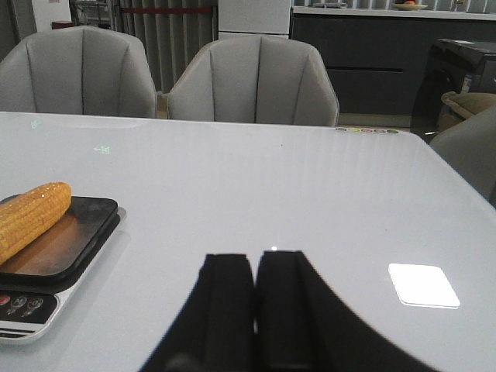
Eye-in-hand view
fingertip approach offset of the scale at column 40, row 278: 183 mm
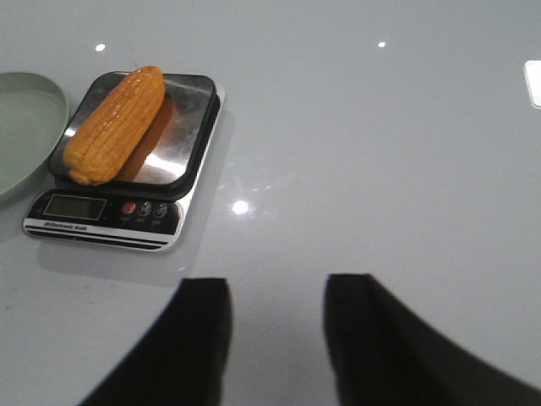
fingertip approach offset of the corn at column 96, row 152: 228 mm
